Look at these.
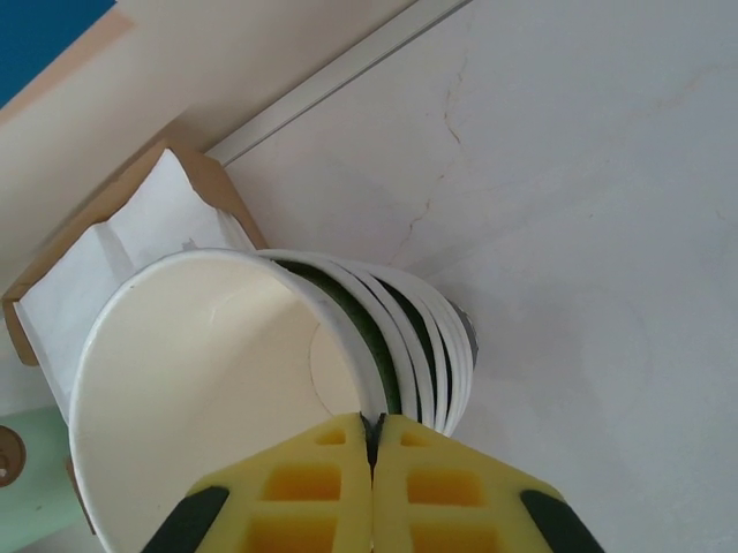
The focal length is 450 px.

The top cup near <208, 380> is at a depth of 15.4 cm.
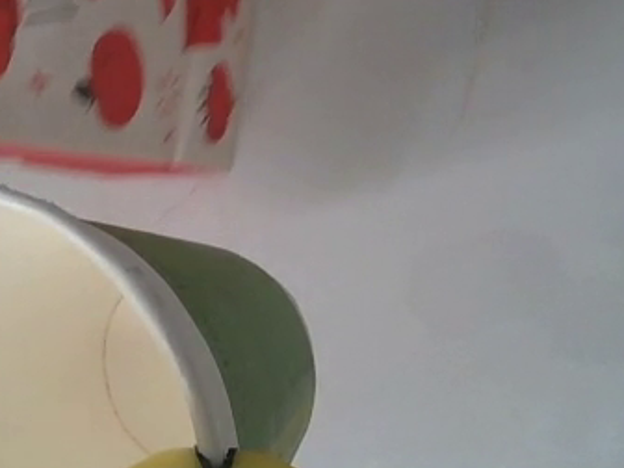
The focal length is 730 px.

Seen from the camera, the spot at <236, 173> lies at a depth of 36.7 cm.
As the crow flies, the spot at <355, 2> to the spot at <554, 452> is 21.3 cm.
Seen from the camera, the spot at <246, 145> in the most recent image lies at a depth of 36.6 cm.
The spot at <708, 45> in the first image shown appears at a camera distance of 25.4 cm.
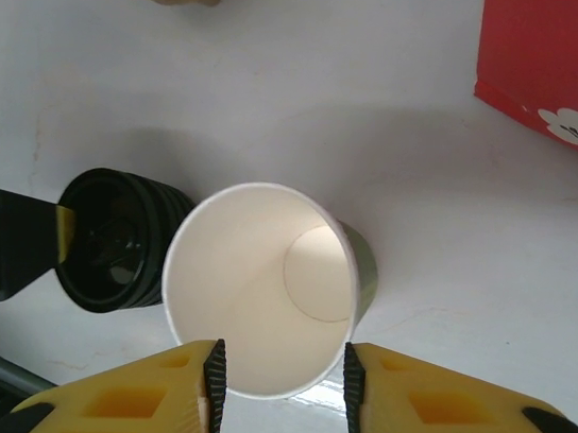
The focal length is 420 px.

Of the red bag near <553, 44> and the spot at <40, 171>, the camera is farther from the spot at <40, 171>.
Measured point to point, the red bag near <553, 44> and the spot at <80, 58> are 37.6 cm apart.
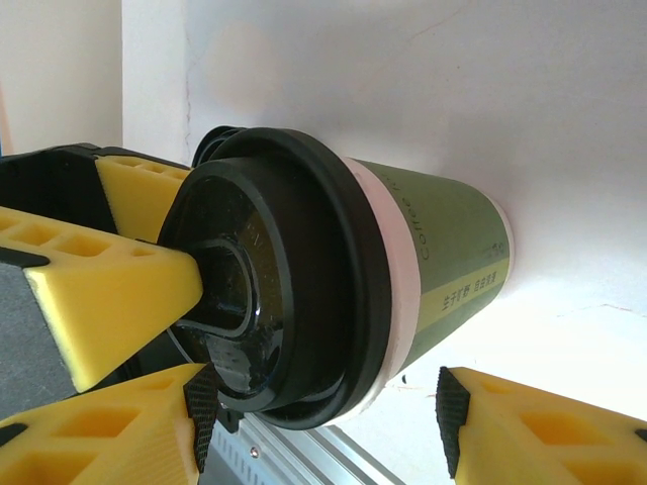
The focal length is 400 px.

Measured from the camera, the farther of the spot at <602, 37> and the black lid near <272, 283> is the spot at <602, 37>.
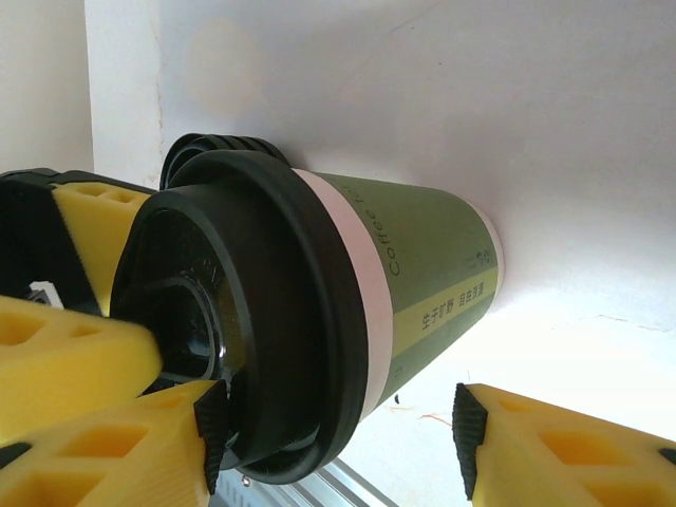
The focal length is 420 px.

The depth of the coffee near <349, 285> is 8.7 cm.
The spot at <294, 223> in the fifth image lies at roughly 8.6 cm from the camera.
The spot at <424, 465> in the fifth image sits 21.8 cm from the camera.
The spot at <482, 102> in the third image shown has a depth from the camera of 24.2 cm.
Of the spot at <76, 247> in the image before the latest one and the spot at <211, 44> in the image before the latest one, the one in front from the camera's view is the spot at <76, 247> in the image before the latest one.
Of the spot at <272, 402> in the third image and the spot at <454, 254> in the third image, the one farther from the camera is the spot at <272, 402> in the third image.
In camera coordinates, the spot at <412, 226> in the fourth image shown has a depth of 10.5 cm.
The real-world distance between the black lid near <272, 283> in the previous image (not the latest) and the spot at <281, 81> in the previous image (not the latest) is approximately 22.7 cm.
